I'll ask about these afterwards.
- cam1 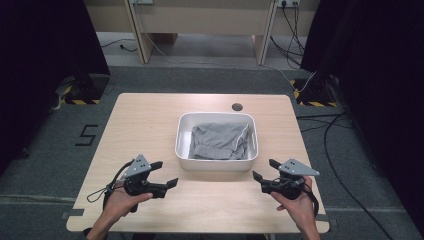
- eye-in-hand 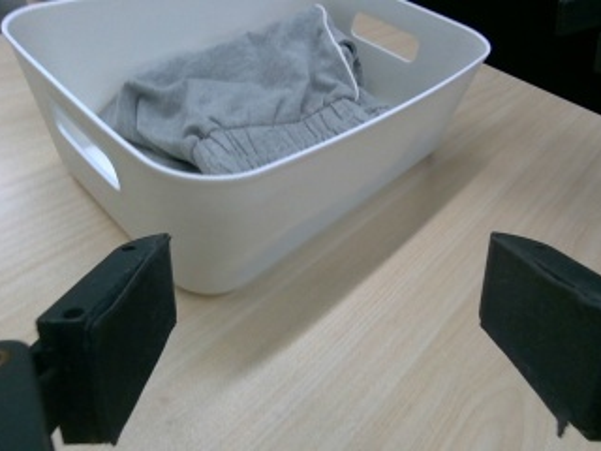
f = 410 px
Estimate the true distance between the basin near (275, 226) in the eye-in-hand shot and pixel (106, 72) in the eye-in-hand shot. Approx. 19.1 cm
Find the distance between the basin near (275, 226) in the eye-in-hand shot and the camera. Approx. 20.6 cm
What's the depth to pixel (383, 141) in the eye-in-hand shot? Approx. 23.0 cm
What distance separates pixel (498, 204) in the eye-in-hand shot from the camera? Approx. 32.4 cm
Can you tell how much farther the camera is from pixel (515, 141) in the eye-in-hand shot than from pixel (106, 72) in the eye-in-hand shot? Approx. 9.9 cm
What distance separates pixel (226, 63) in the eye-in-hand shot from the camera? Approx. 33.4 cm
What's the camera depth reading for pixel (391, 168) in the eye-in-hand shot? Approx. 28.2 cm
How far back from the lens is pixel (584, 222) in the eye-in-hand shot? Approx. 32.2 cm
